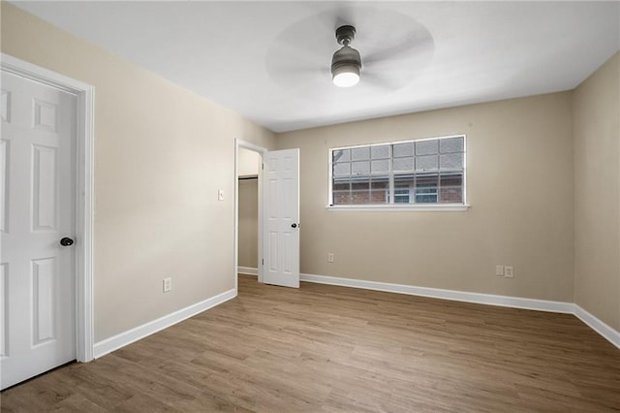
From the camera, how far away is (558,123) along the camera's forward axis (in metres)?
3.15

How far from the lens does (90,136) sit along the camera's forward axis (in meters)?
2.17

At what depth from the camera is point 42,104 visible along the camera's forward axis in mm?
1970

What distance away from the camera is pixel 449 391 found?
1.78 metres

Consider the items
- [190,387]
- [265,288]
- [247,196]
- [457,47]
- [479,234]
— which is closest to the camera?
[190,387]

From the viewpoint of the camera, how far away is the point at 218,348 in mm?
2338

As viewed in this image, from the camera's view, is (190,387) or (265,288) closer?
(190,387)

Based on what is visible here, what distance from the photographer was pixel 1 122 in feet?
5.82

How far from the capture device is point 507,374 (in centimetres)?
195

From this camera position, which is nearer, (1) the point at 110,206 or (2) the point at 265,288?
(1) the point at 110,206

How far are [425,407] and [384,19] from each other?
98.7 inches

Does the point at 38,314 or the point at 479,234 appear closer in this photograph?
the point at 38,314

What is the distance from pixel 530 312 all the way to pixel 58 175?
4722 mm

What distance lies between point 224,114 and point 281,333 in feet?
8.86

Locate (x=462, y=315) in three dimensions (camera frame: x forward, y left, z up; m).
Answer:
(3.04, -1.68, -1.20)

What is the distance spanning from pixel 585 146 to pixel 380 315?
9.10 feet

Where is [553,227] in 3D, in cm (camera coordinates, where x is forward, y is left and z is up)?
(317, -279, -24)

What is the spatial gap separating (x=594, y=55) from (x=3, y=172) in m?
4.63

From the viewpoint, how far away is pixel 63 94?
6.85 ft

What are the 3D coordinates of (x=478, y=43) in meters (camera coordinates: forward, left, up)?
(2.20, -1.34, 1.30)

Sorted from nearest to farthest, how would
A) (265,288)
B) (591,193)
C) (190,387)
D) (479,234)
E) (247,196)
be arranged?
(190,387)
(591,193)
(479,234)
(265,288)
(247,196)

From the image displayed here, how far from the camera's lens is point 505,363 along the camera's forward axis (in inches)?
82.4

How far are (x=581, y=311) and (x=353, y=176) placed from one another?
3030 mm
